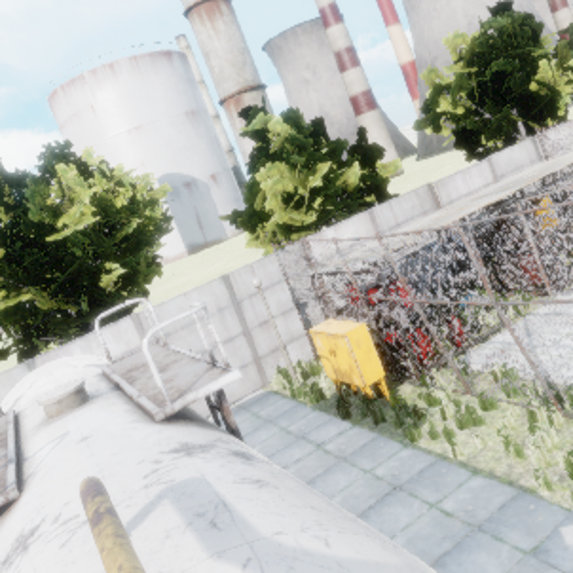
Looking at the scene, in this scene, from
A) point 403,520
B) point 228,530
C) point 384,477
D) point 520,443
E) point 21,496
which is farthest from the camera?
point 384,477

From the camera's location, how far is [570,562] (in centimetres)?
791

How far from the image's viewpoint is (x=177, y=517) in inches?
152

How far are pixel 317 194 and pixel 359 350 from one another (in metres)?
8.32

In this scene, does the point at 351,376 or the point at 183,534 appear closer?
the point at 183,534

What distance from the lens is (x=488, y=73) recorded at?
27334mm

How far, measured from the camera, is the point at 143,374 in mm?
8221

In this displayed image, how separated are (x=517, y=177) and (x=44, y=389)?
642 inches

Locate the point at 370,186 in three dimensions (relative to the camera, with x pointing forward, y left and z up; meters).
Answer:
(22.35, -3.18, 3.81)

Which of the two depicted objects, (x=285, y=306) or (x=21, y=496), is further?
(x=285, y=306)

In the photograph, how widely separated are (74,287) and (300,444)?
351 inches

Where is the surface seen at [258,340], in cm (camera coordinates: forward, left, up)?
(1935, 83, -158)

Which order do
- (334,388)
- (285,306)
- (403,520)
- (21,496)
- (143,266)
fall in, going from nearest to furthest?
1. (21,496)
2. (403,520)
3. (334,388)
4. (285,306)
5. (143,266)

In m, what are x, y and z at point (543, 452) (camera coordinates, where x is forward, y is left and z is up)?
(9.81, -4.06, -2.56)

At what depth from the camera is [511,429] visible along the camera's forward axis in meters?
11.3

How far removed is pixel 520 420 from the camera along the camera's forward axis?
11542mm

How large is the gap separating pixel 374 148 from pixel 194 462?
19.5 meters

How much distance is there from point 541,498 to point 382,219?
13.2 meters

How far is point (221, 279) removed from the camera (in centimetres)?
1873

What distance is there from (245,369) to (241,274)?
2.91 meters

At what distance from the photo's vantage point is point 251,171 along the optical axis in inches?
865

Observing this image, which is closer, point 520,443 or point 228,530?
point 228,530

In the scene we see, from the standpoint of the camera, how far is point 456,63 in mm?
28479
